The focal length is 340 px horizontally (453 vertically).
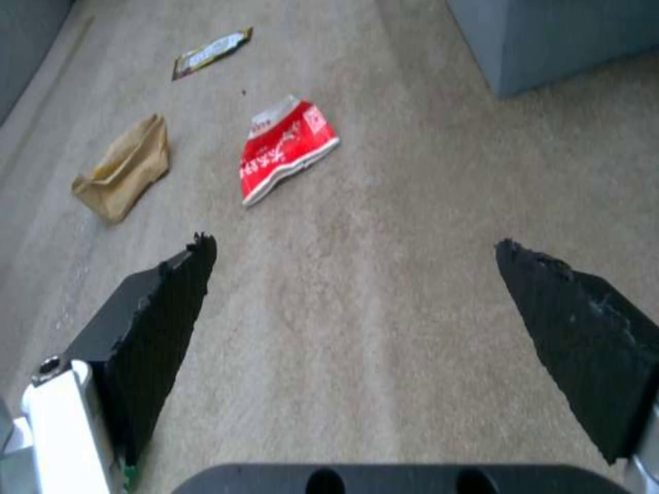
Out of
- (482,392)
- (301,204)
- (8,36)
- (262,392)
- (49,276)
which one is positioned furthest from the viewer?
(8,36)

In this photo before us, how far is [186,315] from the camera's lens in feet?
0.316

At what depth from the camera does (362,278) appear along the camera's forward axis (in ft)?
1.364

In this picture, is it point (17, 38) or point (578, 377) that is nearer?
point (578, 377)

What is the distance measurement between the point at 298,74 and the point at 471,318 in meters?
0.490

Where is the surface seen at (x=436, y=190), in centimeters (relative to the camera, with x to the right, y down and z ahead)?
(14.1, -5.6, 44.3)

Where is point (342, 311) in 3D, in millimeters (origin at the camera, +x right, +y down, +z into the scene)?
(15, 59, 404)

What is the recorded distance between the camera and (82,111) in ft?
2.900

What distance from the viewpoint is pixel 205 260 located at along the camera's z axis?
0.109 metres

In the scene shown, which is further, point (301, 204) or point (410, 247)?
point (301, 204)

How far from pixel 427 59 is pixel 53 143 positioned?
3.014 ft

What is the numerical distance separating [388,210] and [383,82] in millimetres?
215

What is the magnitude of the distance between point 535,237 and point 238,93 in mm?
580

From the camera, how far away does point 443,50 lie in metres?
0.567

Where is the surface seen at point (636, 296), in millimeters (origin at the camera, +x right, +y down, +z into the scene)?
(296, 36, 322)

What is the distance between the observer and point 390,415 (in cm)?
33.6

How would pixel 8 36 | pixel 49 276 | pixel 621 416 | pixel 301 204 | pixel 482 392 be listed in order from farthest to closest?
pixel 8 36 > pixel 49 276 > pixel 301 204 > pixel 482 392 > pixel 621 416

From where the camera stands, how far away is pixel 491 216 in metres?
0.404

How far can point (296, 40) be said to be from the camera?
0.725m

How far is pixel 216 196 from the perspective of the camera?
0.568 metres

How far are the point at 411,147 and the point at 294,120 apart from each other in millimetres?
191

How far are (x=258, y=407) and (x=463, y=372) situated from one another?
0.737 ft

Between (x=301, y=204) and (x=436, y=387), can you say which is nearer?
(x=436, y=387)
